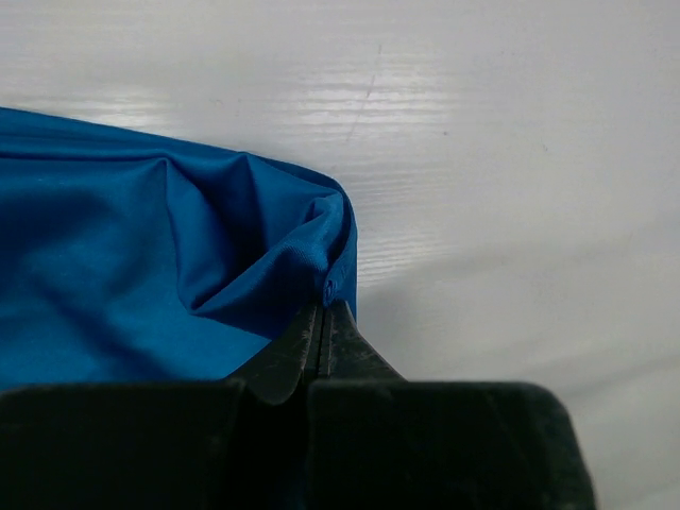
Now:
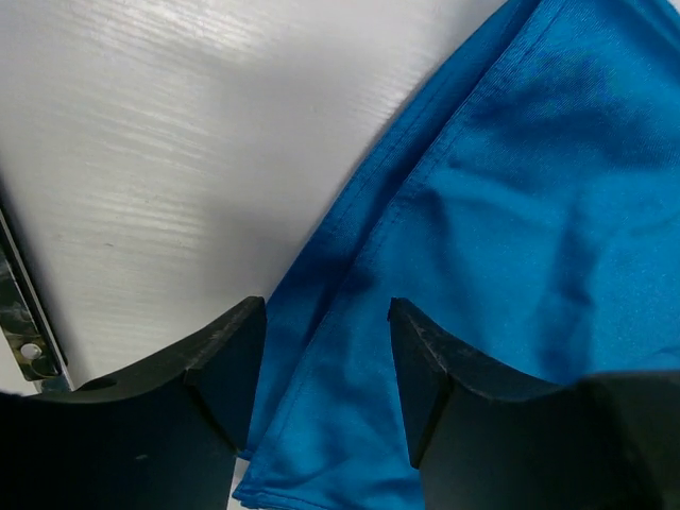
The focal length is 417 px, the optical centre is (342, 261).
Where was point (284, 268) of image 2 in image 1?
out of view
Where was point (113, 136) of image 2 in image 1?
out of view
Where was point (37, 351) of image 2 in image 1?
out of view
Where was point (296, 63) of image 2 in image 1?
out of view
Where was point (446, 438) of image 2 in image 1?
on the gripper
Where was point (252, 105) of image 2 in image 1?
out of view
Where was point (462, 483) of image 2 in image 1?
on the gripper
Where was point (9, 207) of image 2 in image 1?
out of view
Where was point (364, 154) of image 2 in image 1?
out of view
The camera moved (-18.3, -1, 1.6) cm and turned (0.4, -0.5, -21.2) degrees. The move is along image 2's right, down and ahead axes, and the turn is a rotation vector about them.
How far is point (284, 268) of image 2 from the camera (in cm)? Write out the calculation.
Match in image 1: out of view, so can't triangulate
Depth ≈ 15.9 cm
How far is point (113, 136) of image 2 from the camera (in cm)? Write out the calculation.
Match in image 1: out of view, so can't triangulate
Depth ≈ 13.3 cm
